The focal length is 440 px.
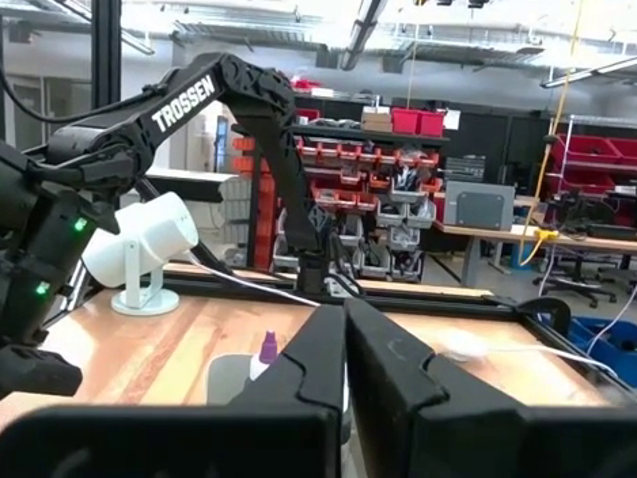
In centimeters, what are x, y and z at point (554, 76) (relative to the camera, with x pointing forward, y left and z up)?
(459.4, -241.7, 166.4)

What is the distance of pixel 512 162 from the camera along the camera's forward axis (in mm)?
3757

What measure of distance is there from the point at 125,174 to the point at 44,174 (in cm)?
6.4

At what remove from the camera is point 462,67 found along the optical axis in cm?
460.6

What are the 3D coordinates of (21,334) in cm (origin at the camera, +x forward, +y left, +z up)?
(31.5, 22.1, -7.1)

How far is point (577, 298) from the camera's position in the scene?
3467 mm

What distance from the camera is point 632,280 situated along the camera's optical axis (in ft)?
12.01

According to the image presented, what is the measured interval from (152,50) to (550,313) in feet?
15.30

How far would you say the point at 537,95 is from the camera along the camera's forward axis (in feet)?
15.14

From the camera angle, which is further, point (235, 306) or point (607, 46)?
point (607, 46)

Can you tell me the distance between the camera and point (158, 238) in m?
0.64

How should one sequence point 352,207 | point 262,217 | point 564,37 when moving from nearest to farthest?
point 352,207, point 262,217, point 564,37

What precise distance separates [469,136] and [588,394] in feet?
11.63

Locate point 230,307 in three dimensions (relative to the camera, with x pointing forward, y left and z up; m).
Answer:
(0.714, 0.145, -0.112)

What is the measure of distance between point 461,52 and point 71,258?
492.6cm

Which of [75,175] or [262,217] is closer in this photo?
[75,175]

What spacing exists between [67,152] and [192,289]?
428 millimetres

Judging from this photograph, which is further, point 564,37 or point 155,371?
point 564,37

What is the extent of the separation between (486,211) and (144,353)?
2038mm

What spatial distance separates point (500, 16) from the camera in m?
4.27

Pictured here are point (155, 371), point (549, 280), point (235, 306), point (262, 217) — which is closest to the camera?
point (155, 371)

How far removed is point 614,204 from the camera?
11.457 ft

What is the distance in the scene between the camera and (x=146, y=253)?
0.64 m
